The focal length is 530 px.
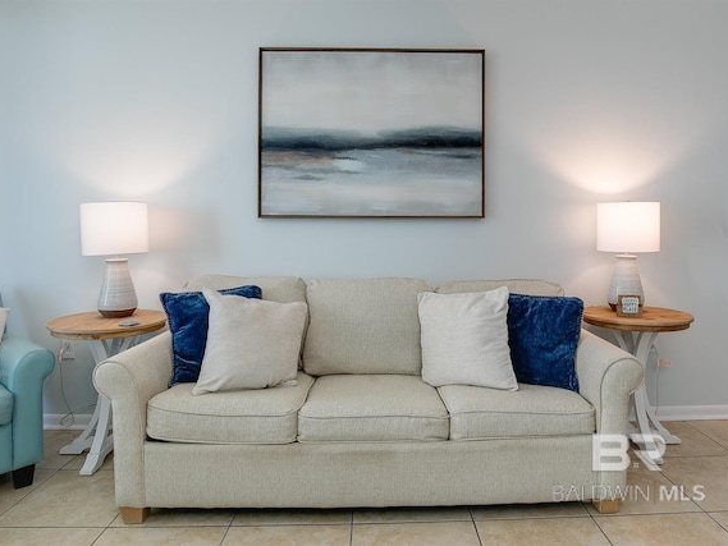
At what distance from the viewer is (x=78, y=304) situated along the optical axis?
2.99 metres

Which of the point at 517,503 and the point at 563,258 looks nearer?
the point at 517,503

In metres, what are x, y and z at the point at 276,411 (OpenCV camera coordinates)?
(-0.34, 0.53, 2.03)

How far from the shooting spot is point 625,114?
305cm

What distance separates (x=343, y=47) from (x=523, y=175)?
1250 mm

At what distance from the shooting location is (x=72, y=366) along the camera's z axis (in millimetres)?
3020

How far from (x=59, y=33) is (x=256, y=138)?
1232 mm

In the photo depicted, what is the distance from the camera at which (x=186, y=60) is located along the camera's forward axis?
2933mm

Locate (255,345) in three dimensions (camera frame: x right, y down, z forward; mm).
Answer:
(-461, 309, 2219)

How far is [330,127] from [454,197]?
80 cm

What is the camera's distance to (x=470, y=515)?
2113 millimetres

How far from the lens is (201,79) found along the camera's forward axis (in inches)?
116

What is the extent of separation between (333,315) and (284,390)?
1.73ft

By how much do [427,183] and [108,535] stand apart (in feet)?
7.35

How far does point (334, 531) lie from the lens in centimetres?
201

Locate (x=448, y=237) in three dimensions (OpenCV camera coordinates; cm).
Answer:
(48, -21, 303)

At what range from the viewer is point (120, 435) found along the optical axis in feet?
6.53

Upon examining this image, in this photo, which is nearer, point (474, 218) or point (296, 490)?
point (296, 490)

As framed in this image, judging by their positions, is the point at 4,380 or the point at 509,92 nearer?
the point at 4,380

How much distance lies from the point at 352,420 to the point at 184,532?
763mm

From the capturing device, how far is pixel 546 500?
6.86 feet
